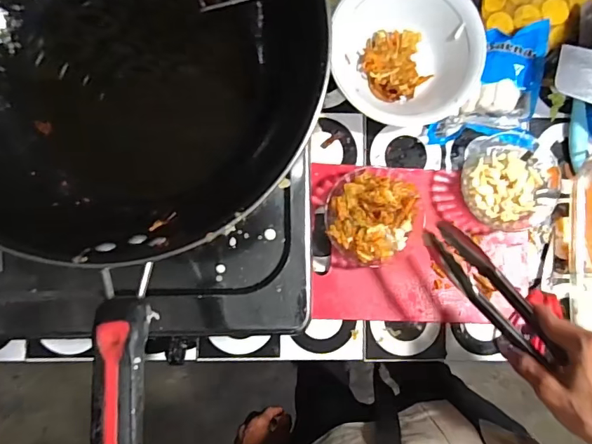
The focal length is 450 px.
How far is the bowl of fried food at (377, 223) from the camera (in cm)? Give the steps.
Opposite edges: (370, 168), (370, 266)
Actual span: about 11.0 cm
Apparent span = 266 - 168 = 98 px
Depth = focal length * actual span / apparent span = 450 * 11.0 / 98 = 50.5 cm
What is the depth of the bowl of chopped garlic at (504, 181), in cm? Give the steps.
Opposite edges: (459, 180), (561, 180)
Actual span: about 11.9 cm
Apparent span = 561 - 459 = 102 px
Depth = focal length * actual span / apparent span = 450 * 11.9 / 102 = 52.5 cm
